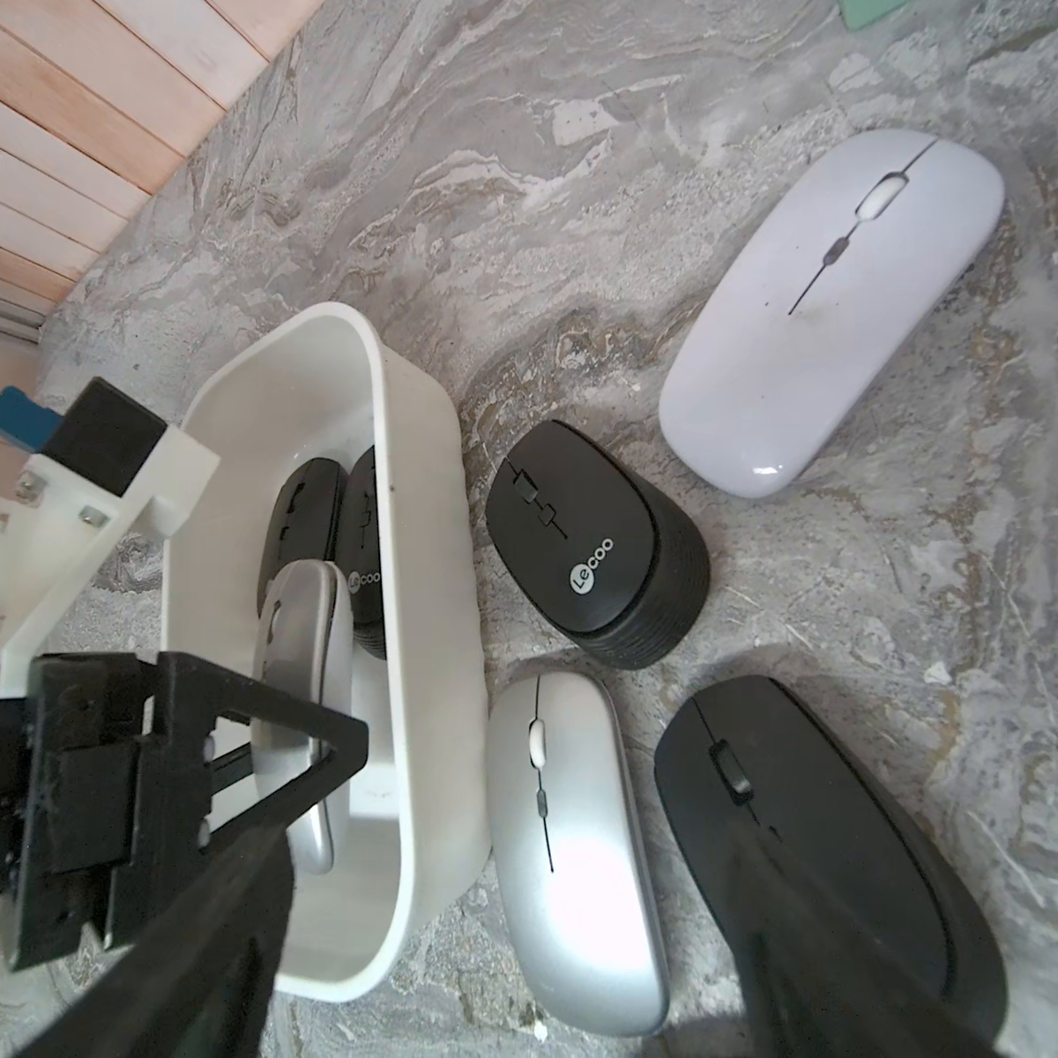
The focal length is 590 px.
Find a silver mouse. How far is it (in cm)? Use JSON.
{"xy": [564, 821], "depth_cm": 20.3}
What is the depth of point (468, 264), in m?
0.300
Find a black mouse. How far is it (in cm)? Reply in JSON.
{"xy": [599, 545], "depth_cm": 20.1}
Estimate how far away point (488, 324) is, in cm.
28.6
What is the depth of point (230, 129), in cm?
47.7
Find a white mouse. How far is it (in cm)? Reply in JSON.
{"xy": [882, 226], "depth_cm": 17.0}
